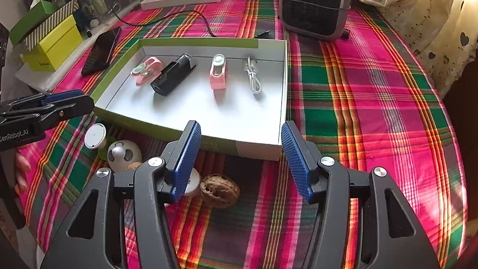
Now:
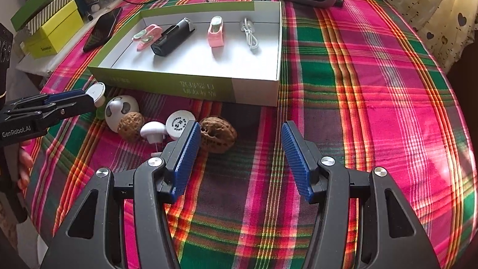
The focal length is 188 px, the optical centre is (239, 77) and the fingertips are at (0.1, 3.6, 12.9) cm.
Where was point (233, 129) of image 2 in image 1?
[237, 187]
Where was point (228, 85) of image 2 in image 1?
[232, 145]
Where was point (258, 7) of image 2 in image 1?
[263, 44]
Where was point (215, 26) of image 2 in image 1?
[217, 67]
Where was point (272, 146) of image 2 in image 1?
[272, 200]
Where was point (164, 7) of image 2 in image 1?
[164, 35]
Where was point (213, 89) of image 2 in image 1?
[216, 146]
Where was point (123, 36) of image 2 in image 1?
[122, 67]
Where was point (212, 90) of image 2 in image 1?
[215, 146]
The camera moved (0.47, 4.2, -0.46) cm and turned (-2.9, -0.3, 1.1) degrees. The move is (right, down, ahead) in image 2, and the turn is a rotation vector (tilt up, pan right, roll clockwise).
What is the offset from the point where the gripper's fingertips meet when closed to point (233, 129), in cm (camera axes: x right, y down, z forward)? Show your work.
Same point in image 1: (237, 187)
Lens distortion: too large to triangulate
Estimated depth ≈ 14.2 cm
Right of the camera = (x − centre x) × depth / focal length = (233 − 239) × 14.2 / 188 = -0.5 cm
Down from the camera = (y − centre y) × depth / focal length = (129 − 77) × 14.2 / 188 = 3.9 cm
From the fingertips = (right, down, depth) − fingertips = (-0.5, 3.9, 14.2) − (0.1, 3.6, 12.9) = (-0.6, 0.3, 1.3) cm
If I closed now, would that point be between the fingertips? maybe
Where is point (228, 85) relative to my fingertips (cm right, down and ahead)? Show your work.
Same point in image 1: (232, 145)
Lens distortion: small
With the camera's turn undone = (232, 145) rotated by (2.9, 0.3, -1.1) degrees = (234, 135)
Shift in y = 135 − 85 = 50 px
Pixels from centre = 135 − 77 = 58 px
Depth = (focal length × move down − pixels from centre × move ahead) / shift = (188 × 4.2 − 58 × (-0.46)) / 50 = (789.6 − (-26.68)) / 50 = 816.28 / 50 = 16.3 cm
Right of the camera = (x − centre x) × depth / focal length = (228 − 239) × 16.3 / 188 = -1.0 cm
Down from the camera = (y − centre y) × depth / focal length = (85 − 77) × 16.3 / 188 = 0.7 cm
From the fingertips = (right, down, depth) − fingertips = (-1.0, 0.7, 16.3) − (0.1, 3.6, 12.9) = (-1.1, -2.9, 3.4) cm
If I closed now, would that point be between the fingertips? no
